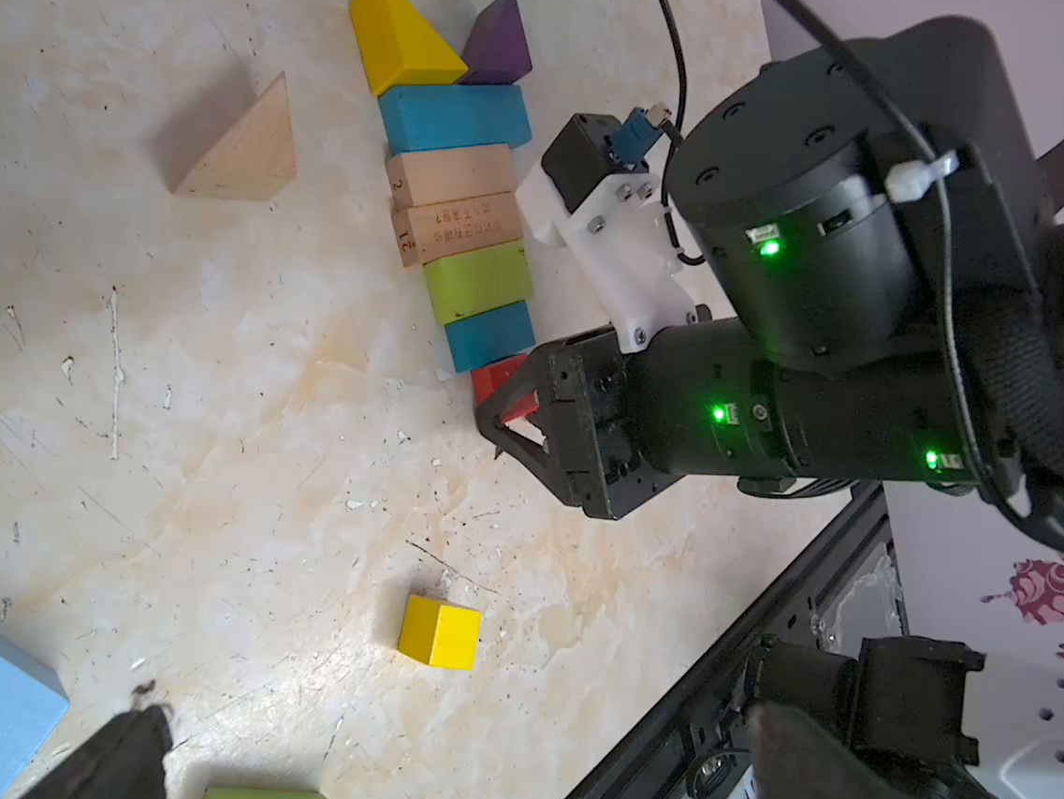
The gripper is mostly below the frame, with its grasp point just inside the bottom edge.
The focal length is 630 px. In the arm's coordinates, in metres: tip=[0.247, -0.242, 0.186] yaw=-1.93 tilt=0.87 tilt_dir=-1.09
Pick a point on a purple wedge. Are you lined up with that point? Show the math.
Purple wedge: at (500, 39)
Going straight down, the gripper lands at: (155, 597)
Offset right in the picture: about 0.143 m
Offset up in the picture: about 0.250 m
Picture right, in the arm's axes = (cos(yaw), sin(yaw)) = (cos(-1.93), sin(-1.93)) = (-0.352, -0.936)
Picture up, in the arm's axes = (-sin(yaw), cos(yaw)) = (0.936, -0.352)
Move = offset right * picture right + offset up * picture up = 0.143 * (-0.352, -0.936) + 0.250 * (0.936, -0.352) = (0.184, -0.222) m
Goal = tip + move = (0.247, -0.242) + (0.184, -0.222) = (0.431, -0.464) m
Length of the move = sqrt(0.184^2 + (-0.222)^2) = 0.288 m
Lined up (within 0.02 m)? 0.288 >= 0.02, so no
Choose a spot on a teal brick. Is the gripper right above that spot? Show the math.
Teal brick: at (453, 117)
Going straight down, the gripper lands at: (155, 597)
Offset right in the picture: about 0.123 m
Offset up in the picture: about 0.210 m
Picture right, in the arm's axes = (cos(yaw), sin(yaw)) = (cos(-1.93), sin(-1.93)) = (-0.352, -0.936)
Picture up, in the arm's axes = (-sin(yaw), cos(yaw)) = (0.936, -0.352)
Move = offset right * picture right + offset up * picture up = 0.123 * (-0.352, -0.936) + 0.210 * (0.936, -0.352) = (0.153, -0.189) m
Goal = tip + move = (0.247, -0.242) + (0.153, -0.189) = (0.400, -0.431) m
Length of the move = sqrt(0.153^2 + (-0.189)^2) = 0.243 m
Lined up (within 0.02 m)? 0.243 >= 0.02, so no
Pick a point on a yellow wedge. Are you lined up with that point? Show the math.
Yellow wedge: at (400, 39)
Going straight down, the gripper lands at: (155, 597)
Offset right in the picture: about 0.081 m
Offset up in the picture: about 0.224 m
Picture right, in the arm's axes = (cos(yaw), sin(yaw)) = (cos(-1.93), sin(-1.93)) = (-0.352, -0.936)
Picture up, in the arm's axes = (-sin(yaw), cos(yaw)) = (0.936, -0.352)
Move = offset right * picture right + offset up * picture up = 0.081 * (-0.352, -0.936) + 0.224 * (0.936, -0.352) = (0.181, -0.155) m
Goal = tip + move = (0.247, -0.242) + (0.181, -0.155) = (0.428, -0.397) m
Length of the move = sqrt(0.181^2 + (-0.155)^2) = 0.238 m
Lined up (within 0.02 m)? 0.238 >= 0.02, so no
